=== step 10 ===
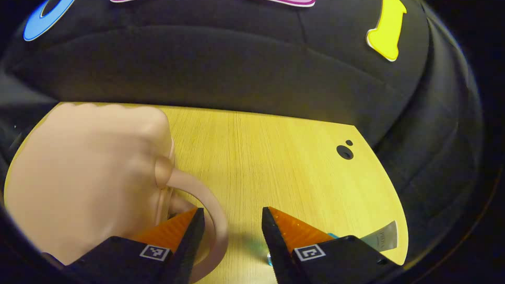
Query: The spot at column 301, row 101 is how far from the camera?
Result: 39.1 centimeters
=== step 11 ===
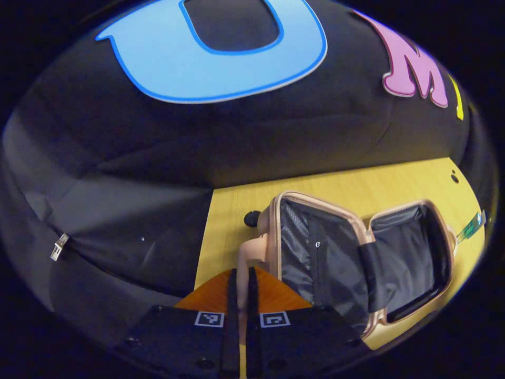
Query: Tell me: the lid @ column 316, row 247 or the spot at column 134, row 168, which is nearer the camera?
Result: the lid @ column 316, row 247
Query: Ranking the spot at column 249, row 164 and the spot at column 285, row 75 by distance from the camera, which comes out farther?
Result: the spot at column 249, row 164
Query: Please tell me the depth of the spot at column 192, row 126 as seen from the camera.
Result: 24.6 centimeters
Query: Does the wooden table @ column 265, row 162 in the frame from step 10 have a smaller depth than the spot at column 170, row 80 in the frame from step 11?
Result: no
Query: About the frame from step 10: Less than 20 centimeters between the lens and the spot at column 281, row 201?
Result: no
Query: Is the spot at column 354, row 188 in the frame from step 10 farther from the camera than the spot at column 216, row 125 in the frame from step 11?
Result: yes
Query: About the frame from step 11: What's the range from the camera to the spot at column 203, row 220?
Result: 53.0 centimeters
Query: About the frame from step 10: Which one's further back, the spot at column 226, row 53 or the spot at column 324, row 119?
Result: the spot at column 324, row 119
